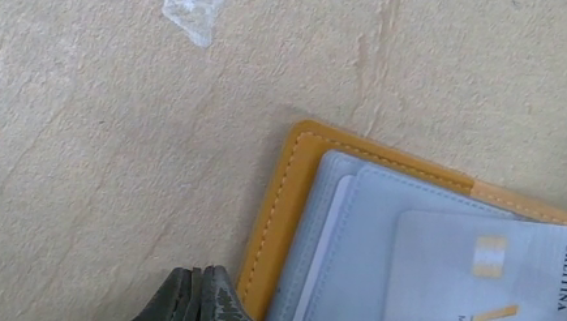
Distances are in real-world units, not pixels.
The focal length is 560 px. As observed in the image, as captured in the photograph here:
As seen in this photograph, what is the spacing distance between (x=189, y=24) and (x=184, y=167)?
37 mm

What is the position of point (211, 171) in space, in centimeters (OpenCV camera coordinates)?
(-1.9, 0.3, 14.9)

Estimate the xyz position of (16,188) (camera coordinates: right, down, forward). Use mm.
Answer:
(-68, 7, 137)

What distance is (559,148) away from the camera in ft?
0.57

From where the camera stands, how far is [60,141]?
0.14 m

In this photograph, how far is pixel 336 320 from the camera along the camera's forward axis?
149mm

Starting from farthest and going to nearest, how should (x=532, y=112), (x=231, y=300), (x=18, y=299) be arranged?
1. (x=532, y=112)
2. (x=18, y=299)
3. (x=231, y=300)

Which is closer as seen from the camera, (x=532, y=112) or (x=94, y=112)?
(x=94, y=112)

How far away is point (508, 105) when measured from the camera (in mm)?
168

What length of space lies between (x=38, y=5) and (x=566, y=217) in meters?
0.16

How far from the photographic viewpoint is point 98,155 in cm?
14.1

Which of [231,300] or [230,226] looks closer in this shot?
[231,300]

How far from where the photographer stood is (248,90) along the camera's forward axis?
0.489ft

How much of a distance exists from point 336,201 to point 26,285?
0.275 feet

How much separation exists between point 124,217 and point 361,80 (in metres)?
0.07

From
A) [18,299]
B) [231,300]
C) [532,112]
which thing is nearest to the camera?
[231,300]

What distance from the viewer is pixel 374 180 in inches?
5.85

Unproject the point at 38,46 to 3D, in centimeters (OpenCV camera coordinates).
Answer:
(-6.1, -2.8, 13.5)

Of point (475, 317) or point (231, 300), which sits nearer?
point (231, 300)

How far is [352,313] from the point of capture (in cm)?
14.9

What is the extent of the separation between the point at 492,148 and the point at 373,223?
0.05 meters

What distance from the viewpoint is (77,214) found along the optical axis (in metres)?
0.14
